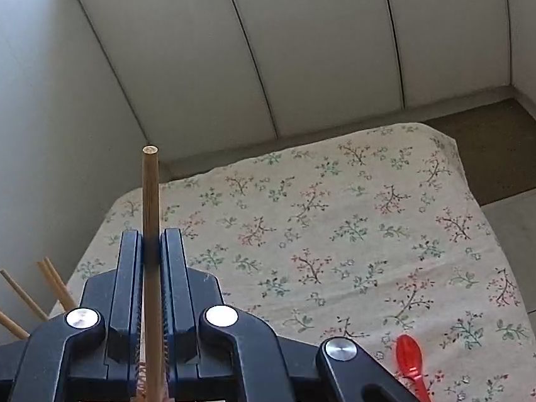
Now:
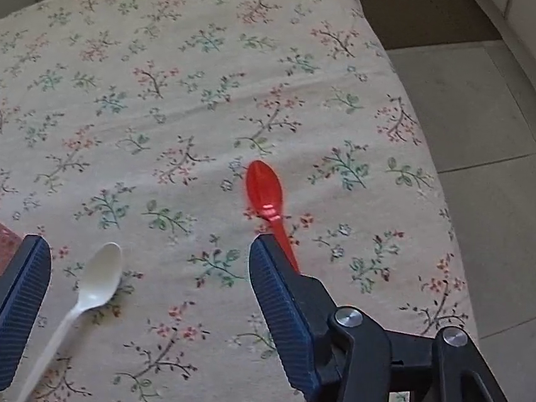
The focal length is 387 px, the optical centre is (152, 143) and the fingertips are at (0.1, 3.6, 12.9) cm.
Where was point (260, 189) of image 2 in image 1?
[407, 356]
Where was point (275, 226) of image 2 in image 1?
[417, 383]
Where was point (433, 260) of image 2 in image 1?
[528, 390]
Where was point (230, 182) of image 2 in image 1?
[382, 352]
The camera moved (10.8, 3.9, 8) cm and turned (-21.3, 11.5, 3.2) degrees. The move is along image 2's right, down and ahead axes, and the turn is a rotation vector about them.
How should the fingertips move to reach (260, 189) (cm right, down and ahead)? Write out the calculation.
Match in image 1: (407, 356)
Lens distortion: too large to triangulate
Depth ≈ 29.2 cm
Right of the camera ≈ 8.5 cm
Down from the camera ≈ 3.6 cm
Offset = (right, down, depth) − fingertips = (8.5, 3.6, 29.2) − (0.1, 3.6, 12.9) = (8.4, 0.0, 16.3) cm
Would the fingertips close on that exact spot? no
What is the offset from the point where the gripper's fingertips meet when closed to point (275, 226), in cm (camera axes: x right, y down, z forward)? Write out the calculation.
Match in image 1: (417, 383)
Lens distortion: too large to triangulate
Depth ≈ 27.3 cm
Right of the camera ≈ 9.2 cm
Down from the camera ≈ 6.2 cm
Offset = (right, down, depth) − fingertips = (9.2, 6.2, 27.3) − (0.1, 3.6, 12.9) = (9.1, 2.6, 14.4) cm
Would the fingertips close on that exact spot? no
